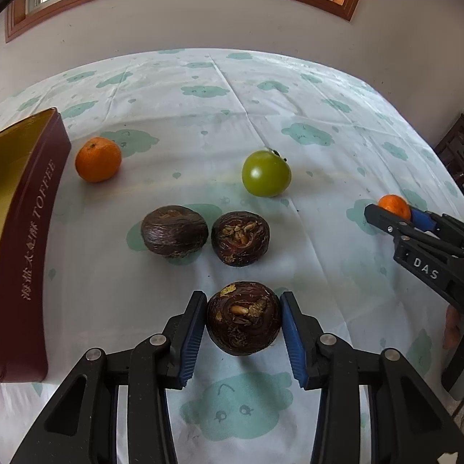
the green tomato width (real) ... 37 millimetres
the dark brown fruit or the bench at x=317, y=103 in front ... the dark brown fruit
